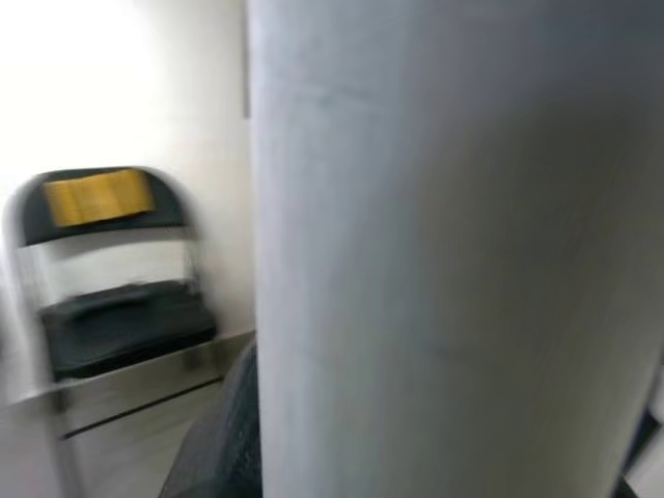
Input: Work out how far the leg at (446, 259) is from the spot at (443, 182).
Output: I'd say 0.8 cm.
Input: distance from the spot at (555, 312) to the spot at (63, 361)?
Output: Looks like 101.3 cm.
Input: Give the depth of the spot at (465, 209) relative to the camera.
Output: Its depth is about 4.2 cm.
Input: What's the camera's distance to the leg at (446, 259)?
Output: It's roughly 4.4 cm from the lens.
Input: From this vantage point, how far off is the spot at (280, 430)?
Output: 5.7 cm.
Input: From this vantage point, how far off is the spot at (443, 182)?
Output: It's 4.2 cm away.
